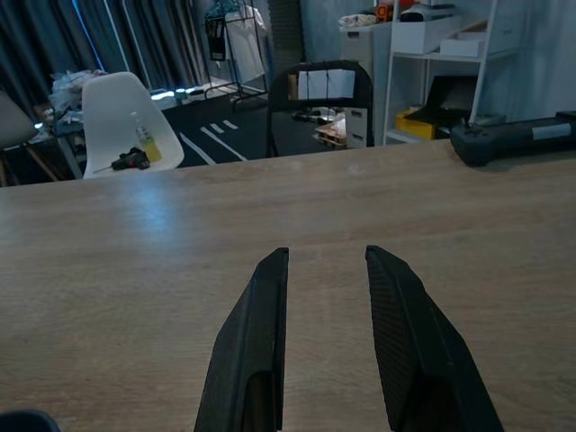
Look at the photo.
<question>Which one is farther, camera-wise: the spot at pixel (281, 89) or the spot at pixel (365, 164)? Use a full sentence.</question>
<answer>Of the spot at pixel (281, 89) and the spot at pixel (365, 164), the more distant from the viewpoint is the spot at pixel (281, 89).</answer>
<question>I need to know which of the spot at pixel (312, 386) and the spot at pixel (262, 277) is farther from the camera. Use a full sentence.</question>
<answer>Of the spot at pixel (312, 386) and the spot at pixel (262, 277), the one farther from the camera is the spot at pixel (312, 386).</answer>
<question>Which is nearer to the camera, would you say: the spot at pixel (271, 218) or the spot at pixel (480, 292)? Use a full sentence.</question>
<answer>Between the spot at pixel (271, 218) and the spot at pixel (480, 292), the one that comes first in depth is the spot at pixel (480, 292).</answer>
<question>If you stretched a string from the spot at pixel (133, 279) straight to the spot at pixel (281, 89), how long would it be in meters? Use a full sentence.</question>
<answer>The 3D distance between the spot at pixel (133, 279) and the spot at pixel (281, 89) comes to 1.086 meters.</answer>
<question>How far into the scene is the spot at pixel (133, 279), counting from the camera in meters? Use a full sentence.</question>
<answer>The photo places the spot at pixel (133, 279) at a depth of 0.353 meters.</answer>
